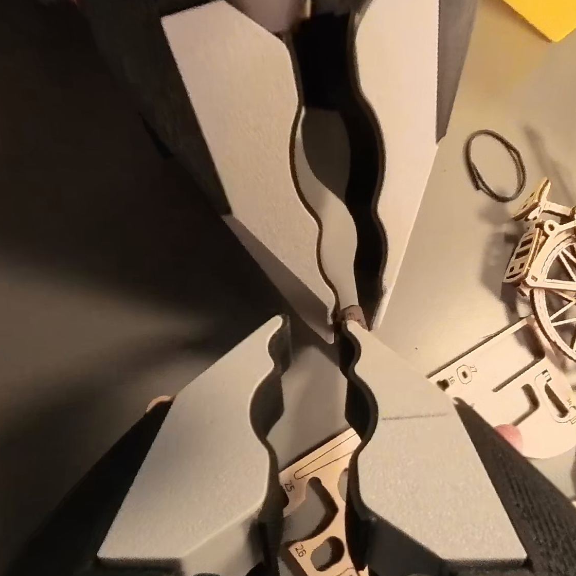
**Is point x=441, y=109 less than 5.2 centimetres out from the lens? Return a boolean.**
False

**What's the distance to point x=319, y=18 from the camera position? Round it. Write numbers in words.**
Twelve centimetres.

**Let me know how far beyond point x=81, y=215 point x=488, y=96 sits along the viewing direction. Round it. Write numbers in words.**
Eight centimetres.

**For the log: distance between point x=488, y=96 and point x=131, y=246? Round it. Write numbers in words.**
Twenty centimetres.

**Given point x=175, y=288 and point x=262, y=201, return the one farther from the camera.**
Point x=175, y=288.

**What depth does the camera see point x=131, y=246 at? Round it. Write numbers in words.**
Fifteen centimetres.

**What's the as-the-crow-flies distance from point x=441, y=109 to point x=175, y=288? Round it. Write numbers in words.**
Ten centimetres.

